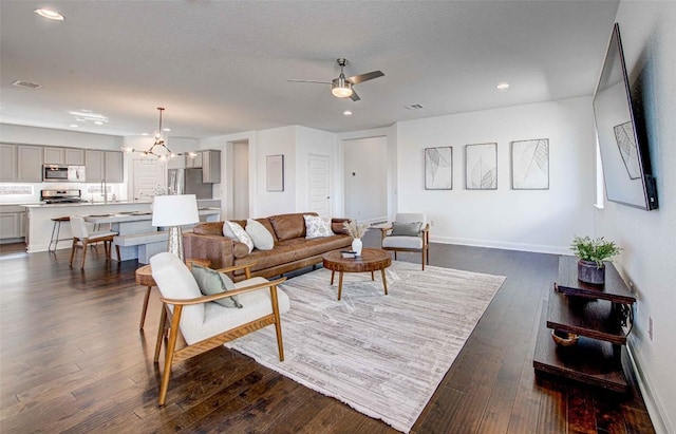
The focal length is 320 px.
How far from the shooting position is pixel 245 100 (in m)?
5.68

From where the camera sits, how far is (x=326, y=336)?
2.70 m

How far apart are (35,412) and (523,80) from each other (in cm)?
609

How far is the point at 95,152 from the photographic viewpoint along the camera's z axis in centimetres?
880

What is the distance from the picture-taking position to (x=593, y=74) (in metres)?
4.47

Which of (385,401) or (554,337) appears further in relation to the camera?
(554,337)

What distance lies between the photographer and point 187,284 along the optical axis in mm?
2004

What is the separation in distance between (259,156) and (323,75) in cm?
479

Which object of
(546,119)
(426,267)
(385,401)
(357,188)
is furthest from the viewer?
(357,188)

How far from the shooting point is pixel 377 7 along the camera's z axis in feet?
9.13

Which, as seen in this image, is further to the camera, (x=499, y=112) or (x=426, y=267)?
(x=499, y=112)

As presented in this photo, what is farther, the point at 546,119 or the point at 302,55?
the point at 546,119

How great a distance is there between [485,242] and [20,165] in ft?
35.5

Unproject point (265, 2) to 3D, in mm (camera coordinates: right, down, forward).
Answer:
(-602, -1784, 2695)

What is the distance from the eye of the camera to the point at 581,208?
5.71 m

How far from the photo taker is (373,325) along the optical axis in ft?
9.50

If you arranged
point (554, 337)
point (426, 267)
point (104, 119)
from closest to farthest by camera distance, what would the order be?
point (554, 337)
point (426, 267)
point (104, 119)

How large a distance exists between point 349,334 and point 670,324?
1969 millimetres

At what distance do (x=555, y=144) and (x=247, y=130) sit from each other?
6.97 metres

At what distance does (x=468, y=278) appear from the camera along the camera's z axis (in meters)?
4.34

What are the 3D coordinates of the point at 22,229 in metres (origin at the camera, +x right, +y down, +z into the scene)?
(-7.44, 0.30, 7.64)

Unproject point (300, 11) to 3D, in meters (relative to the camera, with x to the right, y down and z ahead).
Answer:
(-0.33, -1.79, 2.82)

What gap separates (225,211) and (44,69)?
5.76m
